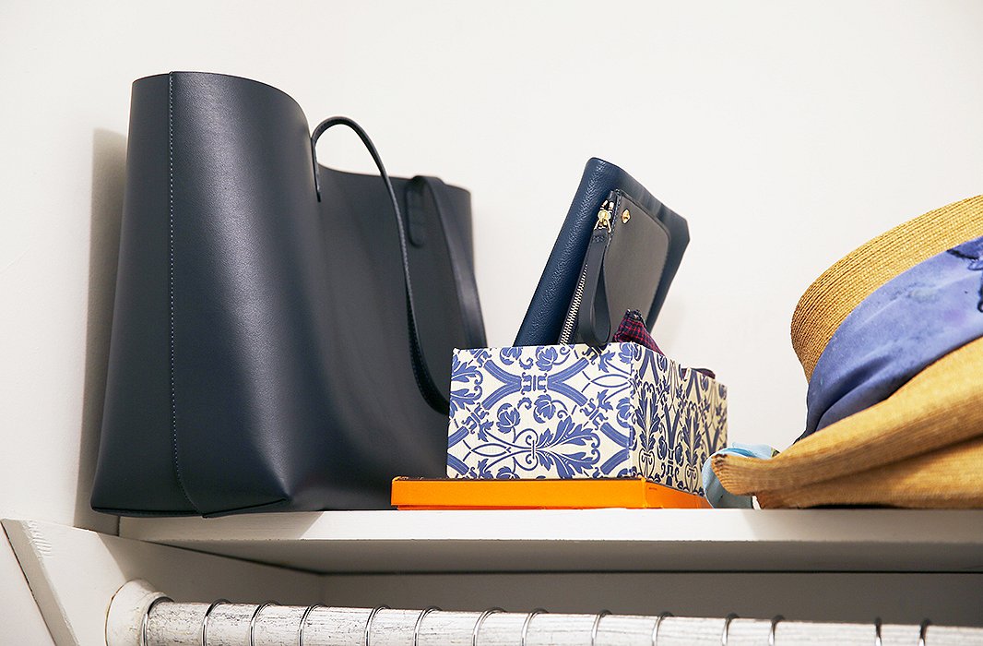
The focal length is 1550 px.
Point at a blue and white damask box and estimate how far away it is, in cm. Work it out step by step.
Location: (583, 414)
Edges: (451, 410), (727, 422)
Apparent span = √((727 − 451)² + (422 − 410)²) = 276 px
Physical span ≈ 20.3 cm
Depth = focal length × physical span ÷ apparent span = 1550 × 20.3 ÷ 276 = 114.0 cm
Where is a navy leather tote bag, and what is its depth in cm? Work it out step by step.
Location: (272, 313)
Edges: (253, 80), (292, 509)
Apparent span = √((292 − 253)² + (509 − 80)²) = 431 px
Physical span ≈ 31.5 cm
Depth = focal length × physical span ÷ apparent span = 1550 × 31.5 ÷ 431 = 113.3 cm
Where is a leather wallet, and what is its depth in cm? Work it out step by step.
Location: (576, 250)
Edges: (519, 344), (645, 189)
Apparent span = √((645 − 519)² + (344 − 189)²) = 200 px
Physical span ≈ 15.1 cm
Depth = focal length × physical span ÷ apparent span = 1550 × 15.1 ÷ 200 = 117.0 cm
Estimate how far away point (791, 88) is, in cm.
143.0
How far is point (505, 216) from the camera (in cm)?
149.4
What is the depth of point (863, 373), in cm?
100.5
